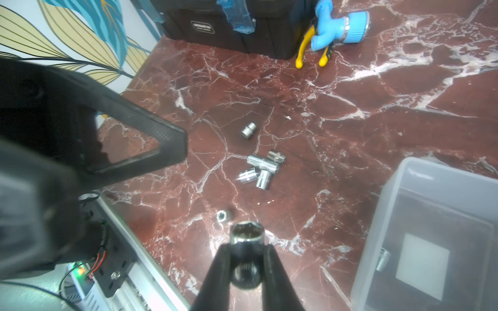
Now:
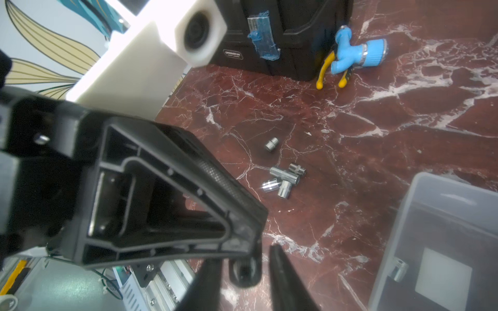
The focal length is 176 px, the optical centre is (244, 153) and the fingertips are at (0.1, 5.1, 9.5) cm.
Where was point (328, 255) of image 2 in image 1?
[310, 247]
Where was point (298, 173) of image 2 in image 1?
[277, 161]
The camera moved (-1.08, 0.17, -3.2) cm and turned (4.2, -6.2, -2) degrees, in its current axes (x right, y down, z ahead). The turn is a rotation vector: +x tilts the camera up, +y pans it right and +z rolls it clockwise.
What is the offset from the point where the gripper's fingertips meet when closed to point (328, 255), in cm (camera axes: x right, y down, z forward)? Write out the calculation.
In image 1: (310, 247)
Lens distortion: small
Without the rotation = (310, 247) rotated by (-4.2, 6.2, 2) degrees = (332, 272)
Shift in y = 272 - 255 = 17 px
Pixels from centre = 272 - 153 = 119 px
Depth = (focal length * move down - pixels from centre * move ahead) / shift = (176 * 0.17 - 119 * (-3.2)) / 17 = (29.92 - (-380.8)) / 17 = 410.72 / 17 = 24.2 cm
Right of the camera ~ 11.7 cm
Down from the camera ~ 13.3 cm
From the fingertips = (right, down, depth) - fingertips = (11.7, 13.3, 24.2) - (0.1, 5.1, 9.5) = (11.6, 8.2, 14.7) cm
Would the fingertips close on that exact spot? no
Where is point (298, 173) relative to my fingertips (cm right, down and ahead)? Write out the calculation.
In image 1: (277, 161)
Lens distortion: small
Without the rotation = (277, 161) rotated by (-4.2, 6.2, 2) degrees = (297, 176)
Shift in y = 176 - 173 = 3 px, too small to triangulate
Estimated depth ~ 28.2 cm
Right of the camera = (x - centre x) * depth / focal length = (298 - 244) * 28.2 / 176 = 8.7 cm
Down from the camera = (y - centre y) * depth / focal length = (173 - 153) * 28.2 / 176 = 3.2 cm
From the fingertips = (right, down, depth) - fingertips = (8.7, 3.2, 28.2) - (0.1, 5.1, 9.5) = (8.6, -1.9, 18.7) cm
Would the fingertips close on that exact spot? no
